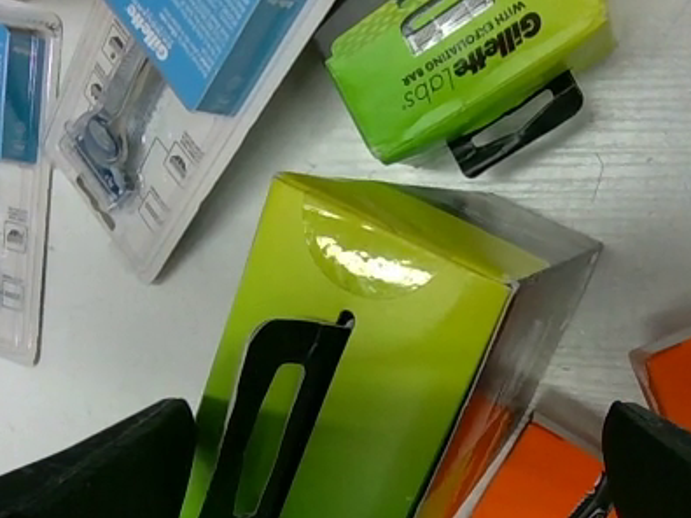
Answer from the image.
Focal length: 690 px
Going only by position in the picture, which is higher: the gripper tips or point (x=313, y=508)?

the gripper tips

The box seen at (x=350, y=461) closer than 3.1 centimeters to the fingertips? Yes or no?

yes

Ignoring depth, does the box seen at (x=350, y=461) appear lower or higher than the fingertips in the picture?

lower

